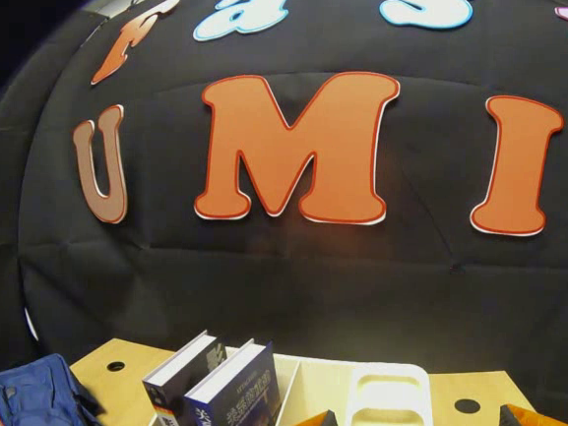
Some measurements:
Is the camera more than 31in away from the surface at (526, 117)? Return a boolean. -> false
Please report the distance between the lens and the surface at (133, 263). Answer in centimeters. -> 68.8cm
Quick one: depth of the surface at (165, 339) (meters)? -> 0.695m
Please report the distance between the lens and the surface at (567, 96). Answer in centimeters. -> 36.5cm
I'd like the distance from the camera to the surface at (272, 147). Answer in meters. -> 0.524m
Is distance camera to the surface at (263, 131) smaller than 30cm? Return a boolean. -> false
